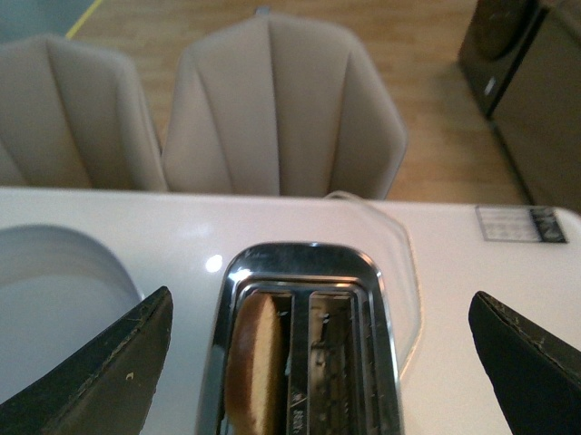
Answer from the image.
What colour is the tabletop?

The tabletop is white.

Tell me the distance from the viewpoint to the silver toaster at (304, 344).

About 300 mm.

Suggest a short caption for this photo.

Toaster on a white table

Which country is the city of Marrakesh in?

Morocco

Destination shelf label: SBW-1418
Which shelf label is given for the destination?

SBW-1418

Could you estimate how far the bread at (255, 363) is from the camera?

About 257 mm.

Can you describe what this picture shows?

A toaster with a slice of bread in one slot sits on a table beside a round plate, with chairs behind it and two dark gripper fingers at the lower edges.

